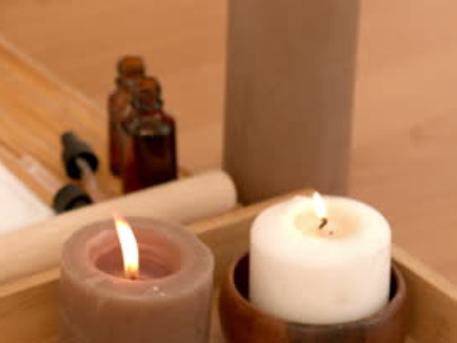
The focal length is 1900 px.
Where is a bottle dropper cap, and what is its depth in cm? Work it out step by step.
Location: (76, 152)
Edge pixels: (66, 132), (80, 176)
Size in pixels = sqrt((80 - 66)**2 + (176 - 132)**2) = 46 px
Actual size ~ 2.7 cm
Distance = focal length * actual size / size in pixels = 1900 * 2.7 / 46 = 111.5 cm
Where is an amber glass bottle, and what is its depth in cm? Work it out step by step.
Location: (122, 107)
Edge pixels: (112, 173), (130, 56)
Size in pixels = sqrt((130 - 112)**2 + (173 - 56)**2) = 118 px
Actual size ~ 6.9 cm
Distance = focal length * actual size / size in pixels = 1900 * 6.9 / 118 = 111.1 cm
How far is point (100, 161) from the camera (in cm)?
115.6
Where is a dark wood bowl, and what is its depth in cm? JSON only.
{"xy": [312, 340], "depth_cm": 89.2}
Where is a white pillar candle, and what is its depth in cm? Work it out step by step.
Location: (321, 261)
Edge pixels: (250, 264), (390, 257)
Size in pixels = sqrt((390 - 250)**2 + (264 - 257)**2) = 140 px
Actual size ~ 6.6 cm
Distance = focal length * actual size / size in pixels = 1900 * 6.6 / 140 = 89.6 cm
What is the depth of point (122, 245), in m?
0.893
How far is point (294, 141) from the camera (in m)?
1.053
